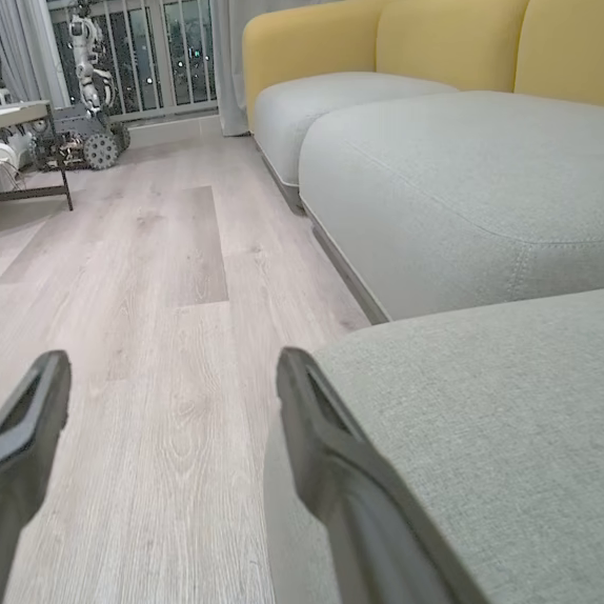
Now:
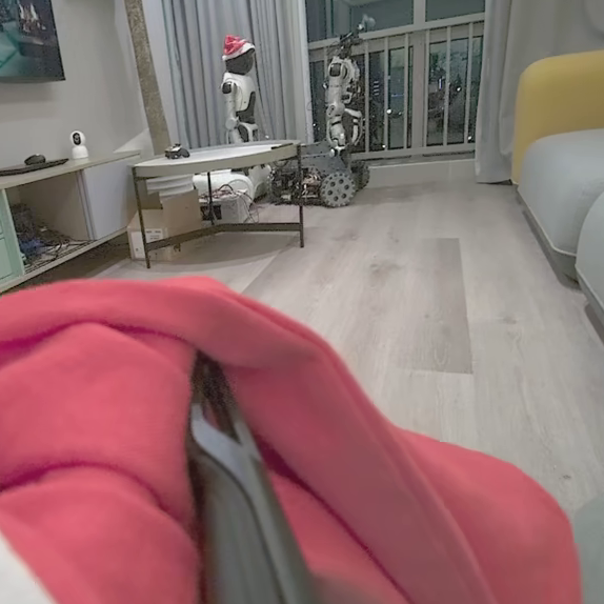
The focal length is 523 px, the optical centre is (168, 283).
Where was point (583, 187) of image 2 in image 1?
[297, 125]
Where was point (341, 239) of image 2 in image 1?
[108, 198]
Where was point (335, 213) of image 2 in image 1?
[101, 174]
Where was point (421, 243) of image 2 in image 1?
[180, 194]
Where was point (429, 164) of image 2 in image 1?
[182, 122]
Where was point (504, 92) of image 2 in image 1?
[233, 50]
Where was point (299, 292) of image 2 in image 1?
[71, 253]
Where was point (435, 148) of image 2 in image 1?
[184, 107]
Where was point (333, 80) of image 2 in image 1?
[76, 40]
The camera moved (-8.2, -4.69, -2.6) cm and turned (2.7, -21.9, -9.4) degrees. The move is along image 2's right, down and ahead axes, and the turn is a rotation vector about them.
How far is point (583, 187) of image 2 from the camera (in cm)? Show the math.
Same point in image 1: (297, 125)
Lens distortion: small
Without the rotation = (297, 125) rotated by (-2.7, 21.9, 9.4) degrees = (569, 168)
Shift in y = 168 - 187 = -19 px
Pixels from centre = 168 - 283 = -115 px
Depth = (focal length · move down - pixels from centre · move ahead) / shift = (523 · (-4.69) - (-115) · (-2.6)) / (-19) = (-2452.87 - 299) / (-19) = -2751.87 / (-19) = 144.8 cm
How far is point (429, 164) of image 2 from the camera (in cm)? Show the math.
Same point in image 1: (182, 122)
Lens distortion: small
Without the rotation = (182, 122) rotated by (-2.7, 21.9, 9.4) degrees = (420, 157)
Shift in x = 420 - 429 = -9 px, too small to triangulate
Estimated depth ≈ 340.7 cm
